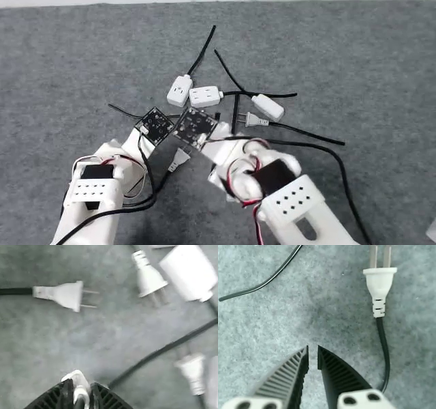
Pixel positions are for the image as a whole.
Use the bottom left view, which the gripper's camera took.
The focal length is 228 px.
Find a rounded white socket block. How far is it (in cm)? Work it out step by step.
Position in the image: (188, 268)
Edge pixels: (173, 248), (209, 298)
Apparent span = √((209 - 173)² + (298 - 248)²) = 62 px
Real span ≈ 6.0 cm
Depth = focal length × real span / apparent span = 228 × 6.0 / 62 = 22.1 cm
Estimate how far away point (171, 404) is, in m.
0.221
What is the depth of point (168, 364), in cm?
22.1
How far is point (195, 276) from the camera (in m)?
0.208
